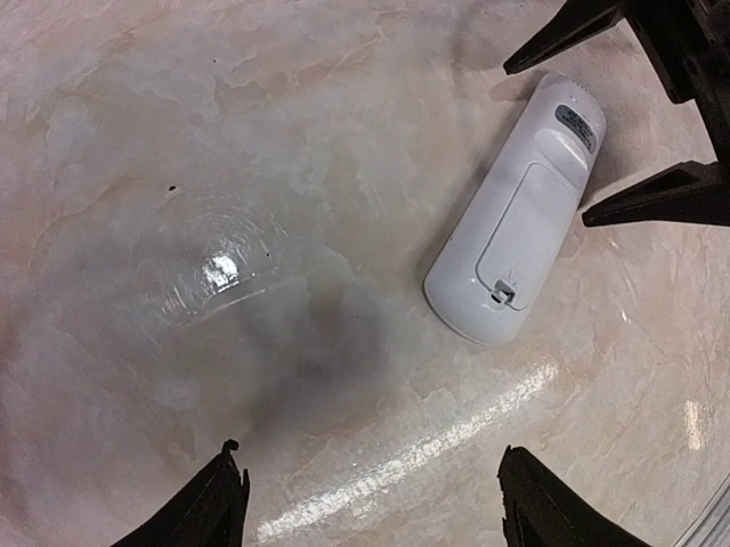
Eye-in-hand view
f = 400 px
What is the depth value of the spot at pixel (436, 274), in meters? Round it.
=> 0.15 metres
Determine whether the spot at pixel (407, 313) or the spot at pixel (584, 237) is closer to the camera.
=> The spot at pixel (407, 313)
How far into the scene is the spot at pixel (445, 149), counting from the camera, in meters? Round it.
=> 0.17 metres
